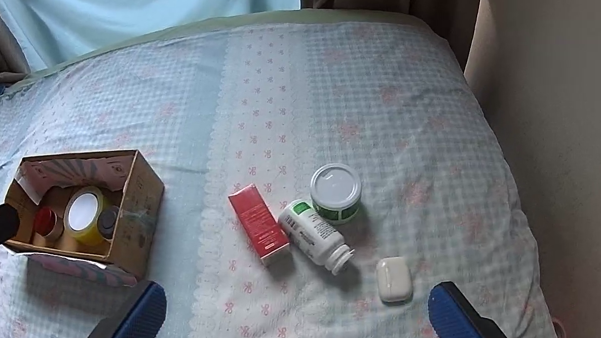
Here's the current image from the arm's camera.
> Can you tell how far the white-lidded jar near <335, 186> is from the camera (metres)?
Its depth is about 0.402 m.
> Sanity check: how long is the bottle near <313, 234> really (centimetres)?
Around 10.5 cm, longest side.
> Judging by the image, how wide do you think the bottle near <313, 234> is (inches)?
1.9 in or so.
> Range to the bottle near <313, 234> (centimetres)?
38.0 cm or so.
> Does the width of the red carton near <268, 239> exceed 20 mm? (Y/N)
Y.
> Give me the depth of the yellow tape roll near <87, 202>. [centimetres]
Maybe 43.6 cm.
